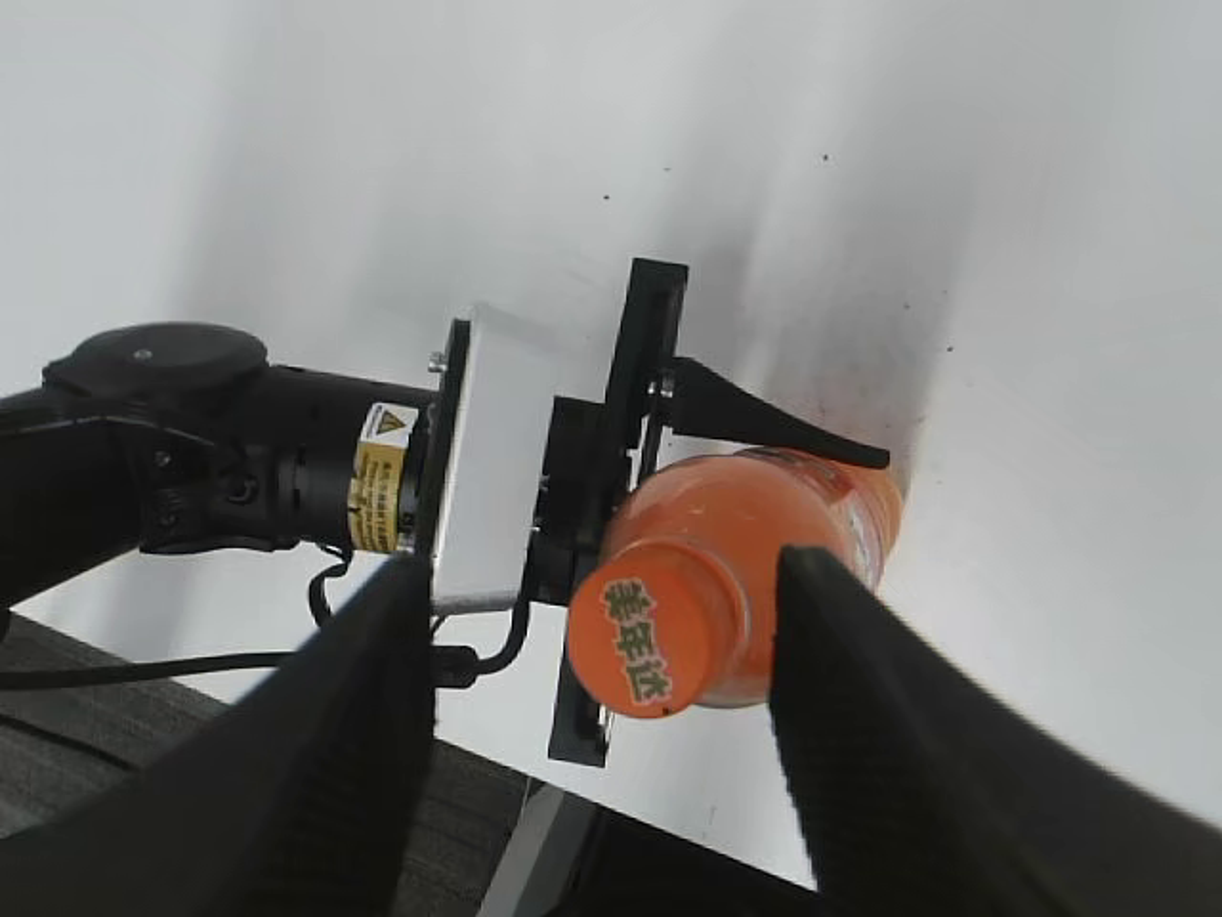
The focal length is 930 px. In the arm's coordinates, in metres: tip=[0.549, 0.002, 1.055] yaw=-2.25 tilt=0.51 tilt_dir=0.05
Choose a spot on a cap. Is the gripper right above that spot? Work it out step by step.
Cap: at (640, 640)
Spot straight below the gripper: (700, 549)
Gap right in the picture ≈ -0.009 m
Gap up in the picture ≈ -0.015 m
Picture right, in the arm's axes = (cos(yaw), sin(yaw)) = (cos(-2.25), sin(-2.25)) = (-0.628, -0.778)
Picture up, in the arm's axes = (-sin(yaw), cos(yaw)) = (0.778, -0.628)
Move = gap right · picture right + gap up · picture up = -0.009 · (-0.628, -0.778) + (-0.015) · (0.778, -0.628) = (-0.006, 0.016) m
Target = tip + move = (0.549, 0.002) + (-0.006, 0.016) = (0.543, 0.018) m
Length of the move = √((-0.006)² + 0.016²) = 0.017 m
Lined up (within 0.02 m)? 0.017 < 0.02, so yes
